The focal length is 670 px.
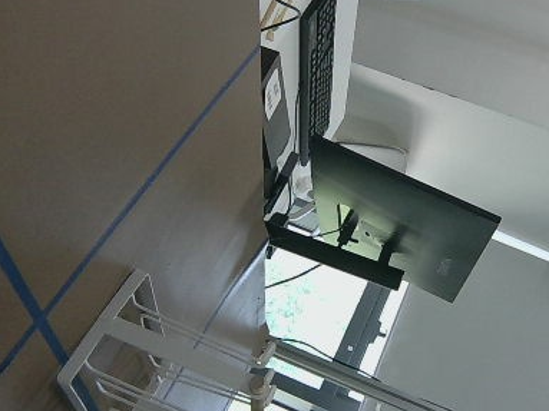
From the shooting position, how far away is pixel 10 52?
423mm

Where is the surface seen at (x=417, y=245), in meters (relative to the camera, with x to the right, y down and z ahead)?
(0.256, 0.072, 1.175)

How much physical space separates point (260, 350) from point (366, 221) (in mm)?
382

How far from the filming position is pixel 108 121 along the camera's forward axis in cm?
55.3

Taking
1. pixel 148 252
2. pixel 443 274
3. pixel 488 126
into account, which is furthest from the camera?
pixel 488 126

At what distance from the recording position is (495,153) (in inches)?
95.34

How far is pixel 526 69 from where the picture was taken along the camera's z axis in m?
2.361

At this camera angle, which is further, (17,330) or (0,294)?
(17,330)

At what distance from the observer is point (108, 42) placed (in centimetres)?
51.2

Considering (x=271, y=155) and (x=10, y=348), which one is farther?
(x=271, y=155)

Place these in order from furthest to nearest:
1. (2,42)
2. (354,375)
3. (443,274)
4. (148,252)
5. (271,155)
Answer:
(354,375) → (443,274) → (271,155) → (148,252) → (2,42)

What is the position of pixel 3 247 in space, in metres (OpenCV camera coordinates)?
(-0.188, 0.029, 0.489)

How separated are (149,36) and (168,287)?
0.336 m

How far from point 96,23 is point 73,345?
11.99 inches

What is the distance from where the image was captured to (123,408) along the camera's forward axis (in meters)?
0.802

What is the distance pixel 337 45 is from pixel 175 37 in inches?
37.07

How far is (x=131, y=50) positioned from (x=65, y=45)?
0.275ft

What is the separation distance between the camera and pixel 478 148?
244.5 cm

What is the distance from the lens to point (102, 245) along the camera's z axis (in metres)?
0.619

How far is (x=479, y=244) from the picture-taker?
1.050 m

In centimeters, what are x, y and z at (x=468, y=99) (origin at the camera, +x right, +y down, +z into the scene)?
(68.7, -37.8, 231.3)

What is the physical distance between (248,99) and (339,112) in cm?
95.7
